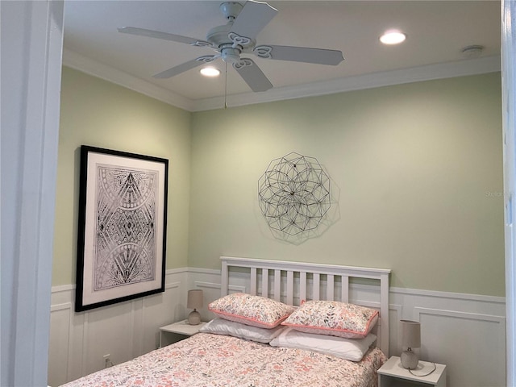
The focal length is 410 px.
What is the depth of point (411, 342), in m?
2.875
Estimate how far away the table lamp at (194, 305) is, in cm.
385.0
